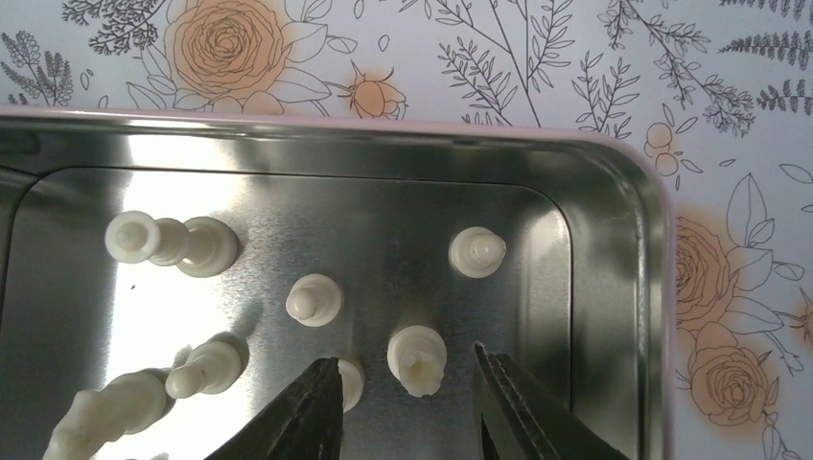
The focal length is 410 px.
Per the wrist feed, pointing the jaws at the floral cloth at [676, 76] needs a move up.
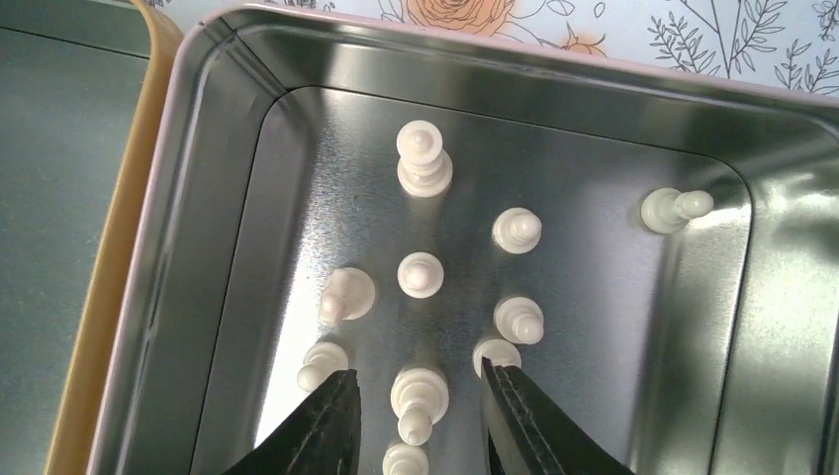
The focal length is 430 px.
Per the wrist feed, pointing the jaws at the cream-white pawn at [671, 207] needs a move up.
